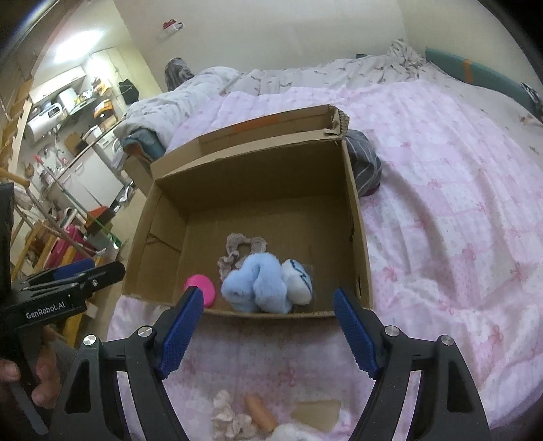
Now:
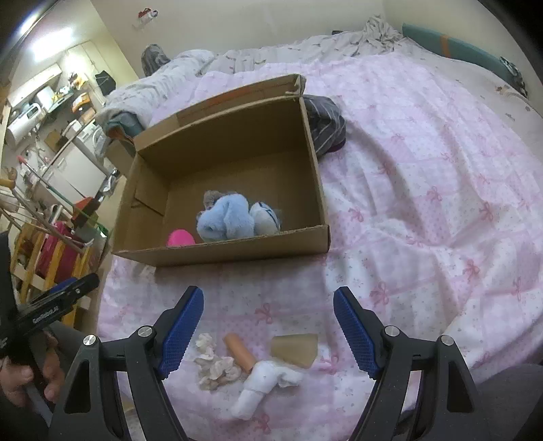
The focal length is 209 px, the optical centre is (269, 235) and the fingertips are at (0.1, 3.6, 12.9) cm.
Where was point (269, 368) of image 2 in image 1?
[289, 433]
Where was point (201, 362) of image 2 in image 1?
[218, 421]
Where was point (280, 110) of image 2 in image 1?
[319, 152]
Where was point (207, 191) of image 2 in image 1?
[231, 234]
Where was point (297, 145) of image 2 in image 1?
[332, 191]
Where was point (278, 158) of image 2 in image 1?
[310, 203]
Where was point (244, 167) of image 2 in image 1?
[272, 209]
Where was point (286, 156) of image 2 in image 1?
[319, 203]
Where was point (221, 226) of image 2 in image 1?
[249, 292]
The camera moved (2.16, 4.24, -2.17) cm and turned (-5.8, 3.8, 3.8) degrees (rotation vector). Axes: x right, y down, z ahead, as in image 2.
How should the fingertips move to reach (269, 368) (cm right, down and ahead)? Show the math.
In image 1: (289, 433)
Lens distortion: too large to triangulate
Estimated depth ~ 16.4 cm
Right of the camera ~ 0.0 cm
Down from the camera ~ 12.3 cm
From the fingertips = (right, down, depth) - fingertips = (0.0, 12.3, 16.4) - (0.1, 3.6, 12.9) = (-0.1, 8.7, 3.5) cm
Between the fingers? no
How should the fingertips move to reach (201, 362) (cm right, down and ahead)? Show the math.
In image 1: (218, 421)
Lens distortion: too large to triangulate
Estimated depth ~ 17.5 cm
Right of the camera ~ -7.0 cm
Down from the camera ~ 12.8 cm
From the fingertips = (right, down, depth) - fingertips = (-7.0, 12.8, 17.5) - (0.1, 3.6, 12.9) = (-7.1, 9.2, 4.6) cm
Between the fingers? no
